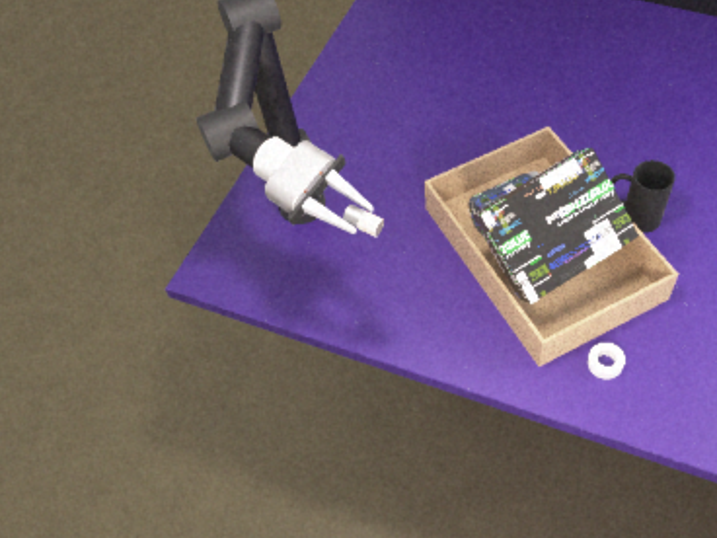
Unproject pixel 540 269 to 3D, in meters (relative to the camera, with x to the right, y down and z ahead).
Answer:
(0.286, 0.001, 1.302)

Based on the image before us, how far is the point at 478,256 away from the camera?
1.386 m

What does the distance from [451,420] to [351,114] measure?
0.919 m

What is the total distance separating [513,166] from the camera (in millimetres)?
1565

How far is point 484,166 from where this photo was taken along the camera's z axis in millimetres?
1523

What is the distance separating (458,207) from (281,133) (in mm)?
356

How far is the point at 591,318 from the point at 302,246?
531 mm

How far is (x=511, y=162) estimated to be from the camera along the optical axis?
5.095 ft

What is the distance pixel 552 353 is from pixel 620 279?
203mm

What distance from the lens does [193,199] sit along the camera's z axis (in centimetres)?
274.9

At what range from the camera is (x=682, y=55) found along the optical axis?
171.3 centimetres

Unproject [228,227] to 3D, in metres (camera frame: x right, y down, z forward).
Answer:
(-0.235, -0.076, 1.565)

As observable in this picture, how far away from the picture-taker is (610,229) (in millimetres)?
1308

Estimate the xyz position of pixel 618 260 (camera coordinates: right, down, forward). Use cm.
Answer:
(45.4, -1.6, 143.7)

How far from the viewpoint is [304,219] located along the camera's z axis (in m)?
1.538

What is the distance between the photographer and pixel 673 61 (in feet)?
5.596
